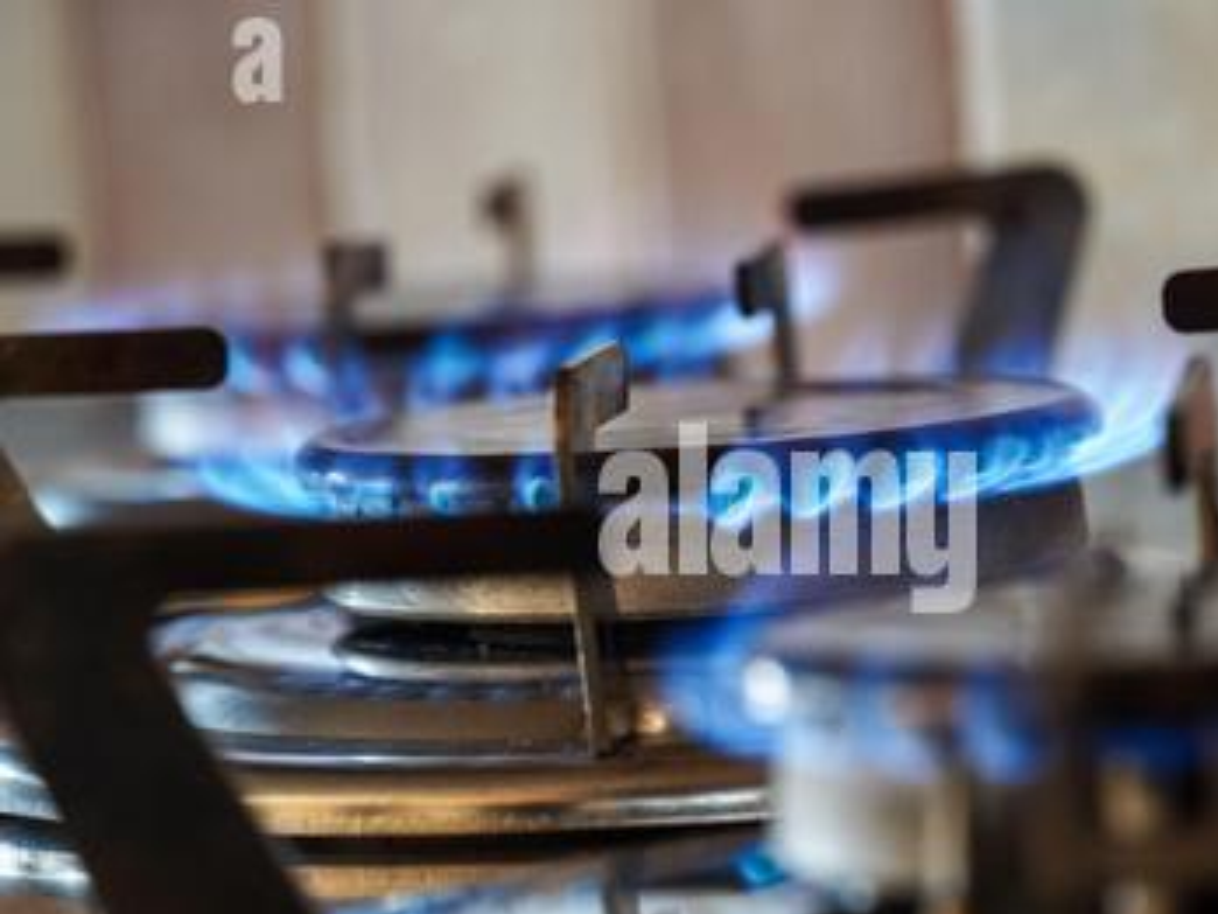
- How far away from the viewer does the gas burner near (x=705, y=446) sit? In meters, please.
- About 0.359 meters
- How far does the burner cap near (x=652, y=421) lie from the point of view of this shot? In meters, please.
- About 0.390 meters
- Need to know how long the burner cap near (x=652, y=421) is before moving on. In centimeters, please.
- About 7.5 centimeters
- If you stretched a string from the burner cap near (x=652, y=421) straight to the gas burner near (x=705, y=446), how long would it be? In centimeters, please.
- About 3.2 centimeters
